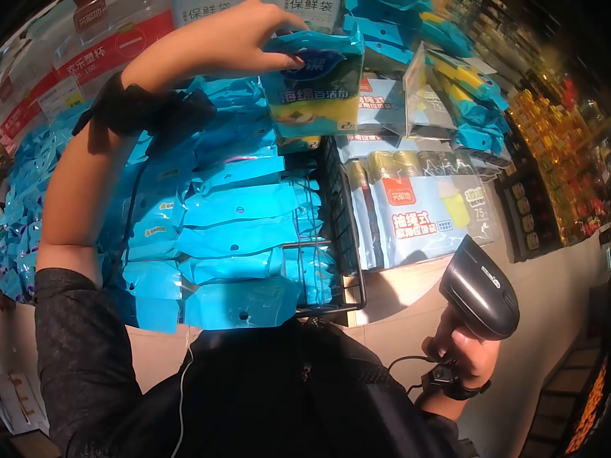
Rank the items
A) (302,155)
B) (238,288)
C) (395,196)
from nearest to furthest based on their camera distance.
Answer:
(238,288) < (395,196) < (302,155)

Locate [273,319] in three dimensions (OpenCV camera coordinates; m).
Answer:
(-0.032, 0.091, 0.223)

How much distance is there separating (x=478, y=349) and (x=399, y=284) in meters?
0.253

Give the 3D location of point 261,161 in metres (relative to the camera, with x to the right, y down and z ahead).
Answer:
(-0.052, -0.081, 0.268)

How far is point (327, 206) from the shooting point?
0.451m

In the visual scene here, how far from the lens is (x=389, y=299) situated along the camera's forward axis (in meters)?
0.399

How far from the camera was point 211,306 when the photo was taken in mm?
224

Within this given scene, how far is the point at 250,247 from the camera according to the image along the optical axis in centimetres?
23.8

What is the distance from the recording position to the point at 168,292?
0.220 m

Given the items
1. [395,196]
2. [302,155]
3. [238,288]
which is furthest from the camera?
[302,155]

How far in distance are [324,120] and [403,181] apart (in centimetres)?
12.9

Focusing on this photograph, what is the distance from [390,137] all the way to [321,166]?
16.7 centimetres

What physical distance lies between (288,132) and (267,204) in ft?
0.356

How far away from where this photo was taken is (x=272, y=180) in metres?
0.283

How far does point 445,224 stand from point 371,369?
0.213m

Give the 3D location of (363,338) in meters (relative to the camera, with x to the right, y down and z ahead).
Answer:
(0.374, 0.690, 1.344)

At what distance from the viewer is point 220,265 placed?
239 mm

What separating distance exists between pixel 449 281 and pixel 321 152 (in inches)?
15.25

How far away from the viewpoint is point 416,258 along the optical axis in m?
0.261

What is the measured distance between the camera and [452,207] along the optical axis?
0.909ft

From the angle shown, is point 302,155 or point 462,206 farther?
point 302,155

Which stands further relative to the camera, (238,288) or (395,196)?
(395,196)
